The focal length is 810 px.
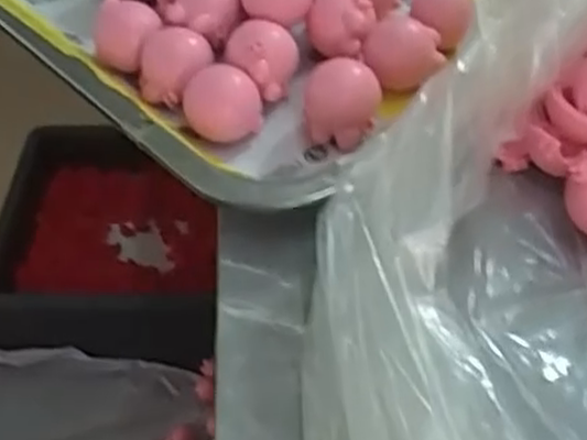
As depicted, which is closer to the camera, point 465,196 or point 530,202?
point 465,196

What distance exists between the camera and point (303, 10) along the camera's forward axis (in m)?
0.349

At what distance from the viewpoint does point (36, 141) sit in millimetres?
1253

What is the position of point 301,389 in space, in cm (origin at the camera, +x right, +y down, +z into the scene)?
(0.2, 5.2, 24.7)

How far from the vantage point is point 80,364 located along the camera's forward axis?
0.980m

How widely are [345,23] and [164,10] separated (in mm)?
80

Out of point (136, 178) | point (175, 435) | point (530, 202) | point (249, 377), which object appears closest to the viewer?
point (249, 377)

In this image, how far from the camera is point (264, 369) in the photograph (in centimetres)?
25.6

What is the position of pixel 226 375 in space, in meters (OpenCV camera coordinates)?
(-0.021, 0.049, 0.256)

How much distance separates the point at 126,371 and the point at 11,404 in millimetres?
131

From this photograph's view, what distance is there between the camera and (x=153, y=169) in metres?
1.217

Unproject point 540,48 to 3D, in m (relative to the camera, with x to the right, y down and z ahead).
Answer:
(0.082, -0.057, 0.268)

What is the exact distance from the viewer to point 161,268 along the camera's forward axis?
1.253m

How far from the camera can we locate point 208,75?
1.019 feet

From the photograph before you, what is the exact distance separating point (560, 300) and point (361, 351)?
75mm

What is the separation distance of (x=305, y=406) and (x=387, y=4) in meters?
0.198

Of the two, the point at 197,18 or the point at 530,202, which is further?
the point at 197,18

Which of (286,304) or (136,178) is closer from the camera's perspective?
(286,304)

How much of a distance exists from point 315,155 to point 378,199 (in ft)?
0.205

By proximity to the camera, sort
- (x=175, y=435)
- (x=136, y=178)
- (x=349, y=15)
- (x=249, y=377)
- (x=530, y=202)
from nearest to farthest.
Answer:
(x=249, y=377) → (x=530, y=202) → (x=349, y=15) → (x=175, y=435) → (x=136, y=178)

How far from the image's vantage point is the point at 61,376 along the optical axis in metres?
0.967

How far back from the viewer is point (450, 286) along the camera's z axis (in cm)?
25.4

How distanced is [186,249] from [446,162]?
40.32 inches
